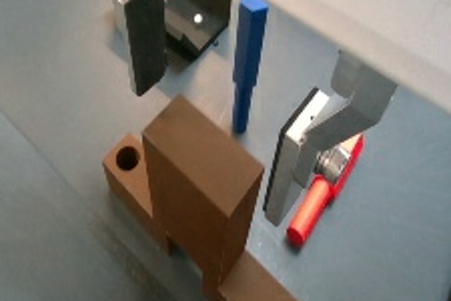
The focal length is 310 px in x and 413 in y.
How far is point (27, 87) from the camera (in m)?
0.33
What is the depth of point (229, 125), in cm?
30.2
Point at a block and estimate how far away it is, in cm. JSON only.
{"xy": [205, 185], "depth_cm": 15.4}
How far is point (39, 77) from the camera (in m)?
0.33
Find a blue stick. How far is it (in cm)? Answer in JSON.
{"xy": [253, 11], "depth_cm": 21.1}
